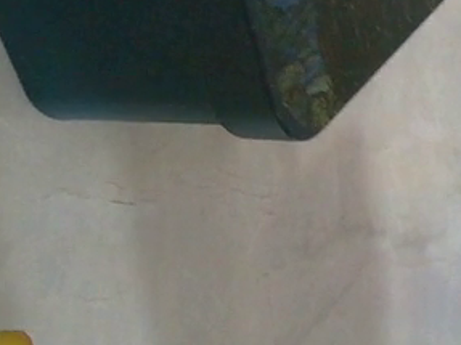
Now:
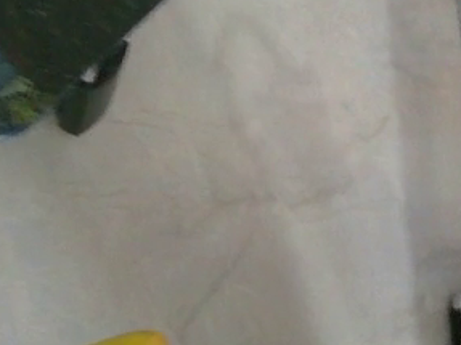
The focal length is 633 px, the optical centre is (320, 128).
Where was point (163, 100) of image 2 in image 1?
hidden
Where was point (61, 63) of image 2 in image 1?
[355, 68]
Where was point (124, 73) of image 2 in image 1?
hidden
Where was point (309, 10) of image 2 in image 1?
[449, 47]
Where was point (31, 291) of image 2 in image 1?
[178, 283]
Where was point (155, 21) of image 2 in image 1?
hidden
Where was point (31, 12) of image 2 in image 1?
[345, 4]
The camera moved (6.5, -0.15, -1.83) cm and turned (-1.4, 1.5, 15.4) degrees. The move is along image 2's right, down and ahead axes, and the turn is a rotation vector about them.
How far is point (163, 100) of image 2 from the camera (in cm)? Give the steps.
In image 1: hidden, so can't triangulate
Depth by eye ≈ 29.7 cm
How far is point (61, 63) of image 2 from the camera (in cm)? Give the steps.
In image 1: (355, 68)
Lens distortion: small
Without the rotation = (355, 68) rotated by (1.4, -1.5, -15.4) degrees = (319, 48)
Parallax in x = 319 - 61 = 258 px
Pixels from centre = 319 - 320 = -1 px
Depth = (focal length × move right - pixels from centre × move ahead) / parallax = (633 × 6.5 - (-1) × (-1.83)) / 258 = (4114.5 - 1.83) / 258 = 4112.67 / 258 = 15.9 cm
